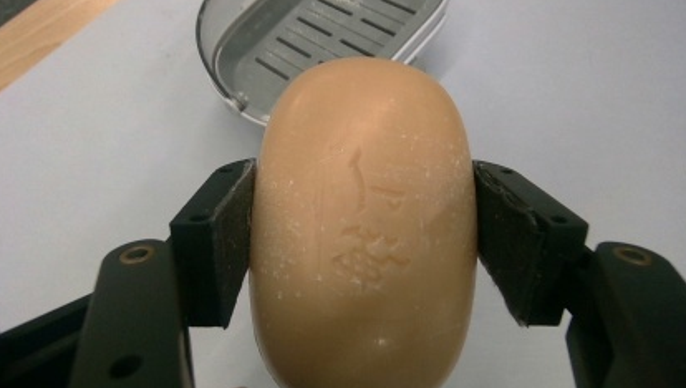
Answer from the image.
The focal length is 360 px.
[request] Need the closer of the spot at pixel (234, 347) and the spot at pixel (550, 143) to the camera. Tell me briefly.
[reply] The spot at pixel (234, 347).
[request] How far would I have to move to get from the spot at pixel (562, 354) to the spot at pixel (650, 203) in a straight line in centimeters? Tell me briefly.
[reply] Estimated: 10 cm.
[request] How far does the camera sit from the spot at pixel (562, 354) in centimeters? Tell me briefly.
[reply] Somewhere near 18 cm.
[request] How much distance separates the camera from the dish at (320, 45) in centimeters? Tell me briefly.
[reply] Approximately 19 cm.
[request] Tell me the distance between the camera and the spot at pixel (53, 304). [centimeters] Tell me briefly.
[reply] 18 cm from the camera.
